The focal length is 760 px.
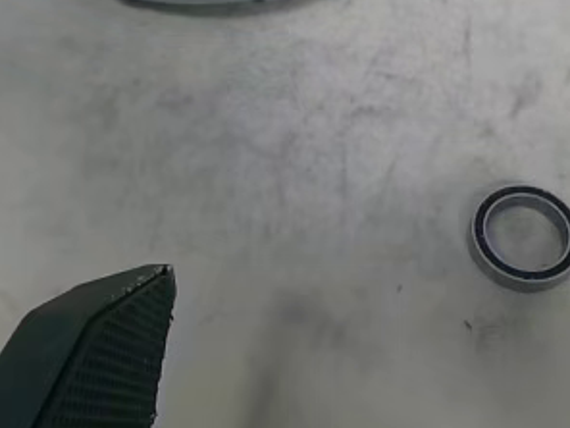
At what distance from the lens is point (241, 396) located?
12.3 centimetres

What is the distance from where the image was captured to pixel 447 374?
0.12 meters

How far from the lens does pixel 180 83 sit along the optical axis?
152mm

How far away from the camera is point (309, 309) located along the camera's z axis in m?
0.13

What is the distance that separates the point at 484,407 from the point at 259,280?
43 millimetres

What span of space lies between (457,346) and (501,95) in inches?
2.07

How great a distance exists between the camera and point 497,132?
0.14 metres

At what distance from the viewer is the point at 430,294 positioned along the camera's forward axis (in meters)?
0.13

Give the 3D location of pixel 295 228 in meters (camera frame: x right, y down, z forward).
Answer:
(0.002, 0.003, 0.136)

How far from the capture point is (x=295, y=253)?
0.13 meters

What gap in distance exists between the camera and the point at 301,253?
0.13m

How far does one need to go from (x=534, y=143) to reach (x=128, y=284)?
8.8 cm

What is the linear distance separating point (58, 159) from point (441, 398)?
8.1cm

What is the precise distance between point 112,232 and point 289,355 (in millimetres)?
38

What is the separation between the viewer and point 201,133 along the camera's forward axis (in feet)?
0.48

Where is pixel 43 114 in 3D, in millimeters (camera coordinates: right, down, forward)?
(-46, -19, 149)

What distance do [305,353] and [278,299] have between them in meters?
0.01

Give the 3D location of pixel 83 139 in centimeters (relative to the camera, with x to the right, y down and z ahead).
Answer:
(-3.7, -1.4, 14.6)
